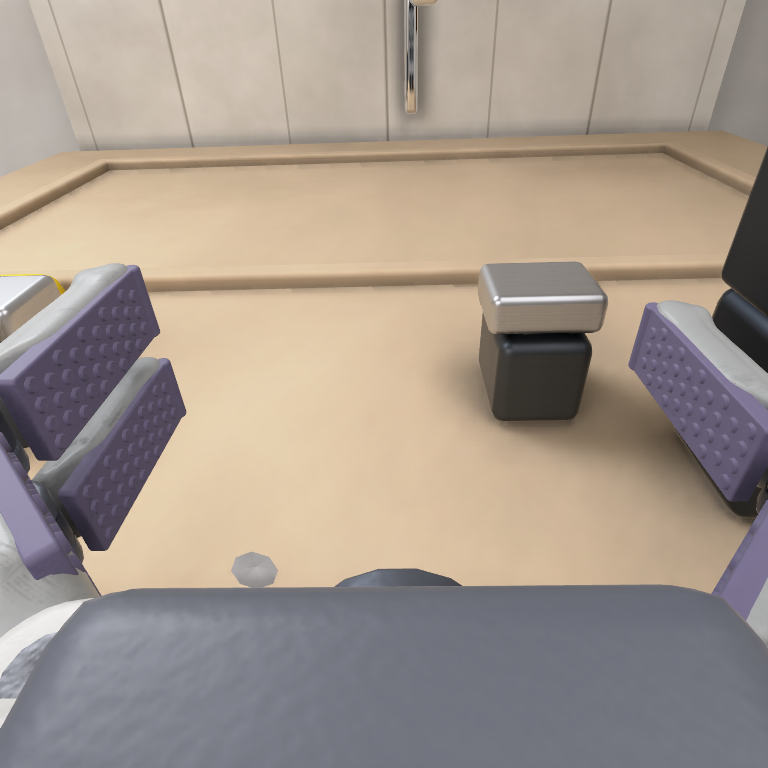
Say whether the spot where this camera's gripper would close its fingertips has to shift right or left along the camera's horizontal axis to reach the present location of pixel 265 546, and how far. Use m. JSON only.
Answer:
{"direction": "left", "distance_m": 0.064}

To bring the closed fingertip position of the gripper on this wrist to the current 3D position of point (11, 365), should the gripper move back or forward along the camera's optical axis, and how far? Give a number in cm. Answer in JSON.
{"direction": "back", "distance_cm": 4.6}

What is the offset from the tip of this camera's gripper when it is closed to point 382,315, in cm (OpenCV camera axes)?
(-0.5, -5.0, 33.0)

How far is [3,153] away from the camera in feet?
4.233

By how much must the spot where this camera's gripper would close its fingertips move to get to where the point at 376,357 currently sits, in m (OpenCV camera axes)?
(-0.009, -0.009, 0.273)

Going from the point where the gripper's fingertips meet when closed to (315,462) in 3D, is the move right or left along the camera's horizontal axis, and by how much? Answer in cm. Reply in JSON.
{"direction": "left", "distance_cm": 4.5}

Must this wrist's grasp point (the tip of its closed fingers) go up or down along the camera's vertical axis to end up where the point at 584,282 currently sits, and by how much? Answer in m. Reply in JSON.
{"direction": "up", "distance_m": 0.049}

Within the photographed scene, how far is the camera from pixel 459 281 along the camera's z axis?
20.04 inches

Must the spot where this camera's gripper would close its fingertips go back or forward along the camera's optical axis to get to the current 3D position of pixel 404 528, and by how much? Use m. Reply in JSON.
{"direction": "forward", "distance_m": 0.137}

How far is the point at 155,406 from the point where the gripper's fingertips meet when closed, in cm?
6.2

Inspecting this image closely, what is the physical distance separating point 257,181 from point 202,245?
0.298 meters

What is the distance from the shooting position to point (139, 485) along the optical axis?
0.121 metres

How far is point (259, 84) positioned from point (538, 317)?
1.053m

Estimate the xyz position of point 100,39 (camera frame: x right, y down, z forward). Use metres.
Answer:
(-0.577, -0.701, 1.049)

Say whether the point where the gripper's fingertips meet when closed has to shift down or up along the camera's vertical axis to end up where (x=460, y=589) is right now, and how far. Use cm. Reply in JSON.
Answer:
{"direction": "down", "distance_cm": 2.1}

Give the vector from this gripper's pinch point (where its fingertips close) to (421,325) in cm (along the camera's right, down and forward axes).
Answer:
(2.9, -3.9, 31.3)

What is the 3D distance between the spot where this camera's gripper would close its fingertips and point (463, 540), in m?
0.163

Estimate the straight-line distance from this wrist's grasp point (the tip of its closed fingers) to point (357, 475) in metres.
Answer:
0.182

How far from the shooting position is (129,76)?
1086mm

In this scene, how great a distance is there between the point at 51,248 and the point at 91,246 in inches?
1.91
